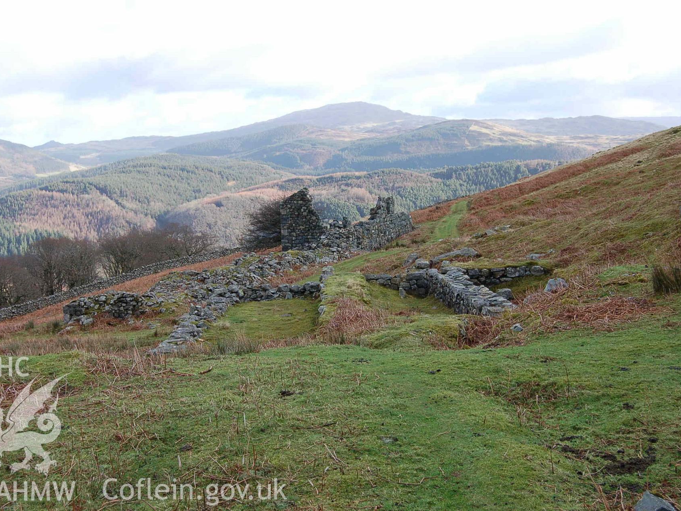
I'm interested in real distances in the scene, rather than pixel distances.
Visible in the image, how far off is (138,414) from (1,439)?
1200 millimetres

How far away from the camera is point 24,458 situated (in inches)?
159

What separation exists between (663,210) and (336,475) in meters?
16.2

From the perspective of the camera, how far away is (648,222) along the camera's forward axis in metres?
14.5

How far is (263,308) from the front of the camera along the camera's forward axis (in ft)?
48.8

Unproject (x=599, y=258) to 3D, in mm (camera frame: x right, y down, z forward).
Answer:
(7218, 82, 12470)

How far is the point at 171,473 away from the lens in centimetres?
382

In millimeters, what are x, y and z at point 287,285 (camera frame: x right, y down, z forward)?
(-2015, 1131, 16988)

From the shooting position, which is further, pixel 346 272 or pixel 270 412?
pixel 346 272

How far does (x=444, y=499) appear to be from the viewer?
11.3 ft

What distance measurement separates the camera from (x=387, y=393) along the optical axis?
17.6 ft

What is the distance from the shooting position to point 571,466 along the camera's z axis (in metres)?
3.77

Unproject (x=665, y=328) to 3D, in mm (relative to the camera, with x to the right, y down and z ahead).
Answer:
(4570, 1024, 6291)

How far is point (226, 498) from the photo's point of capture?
137 inches

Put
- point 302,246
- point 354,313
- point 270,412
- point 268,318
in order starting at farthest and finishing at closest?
point 302,246 > point 268,318 > point 354,313 > point 270,412

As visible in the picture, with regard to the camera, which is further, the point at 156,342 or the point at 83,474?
the point at 156,342

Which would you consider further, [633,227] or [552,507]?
[633,227]

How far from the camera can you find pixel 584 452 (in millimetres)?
3948

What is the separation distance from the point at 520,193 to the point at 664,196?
28.9 m

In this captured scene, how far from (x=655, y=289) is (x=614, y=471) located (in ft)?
17.2

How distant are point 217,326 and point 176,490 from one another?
8.73m

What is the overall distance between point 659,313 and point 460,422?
174 inches

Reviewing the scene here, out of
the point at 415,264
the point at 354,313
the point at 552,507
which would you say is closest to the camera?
the point at 552,507
